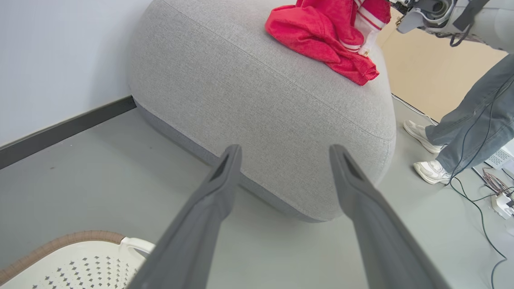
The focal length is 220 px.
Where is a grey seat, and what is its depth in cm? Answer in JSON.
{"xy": [249, 76], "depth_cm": 35.7}
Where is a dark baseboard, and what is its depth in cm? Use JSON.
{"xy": [68, 126], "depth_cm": 42.3}
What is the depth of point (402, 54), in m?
1.509
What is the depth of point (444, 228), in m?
0.781
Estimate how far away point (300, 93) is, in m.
0.355
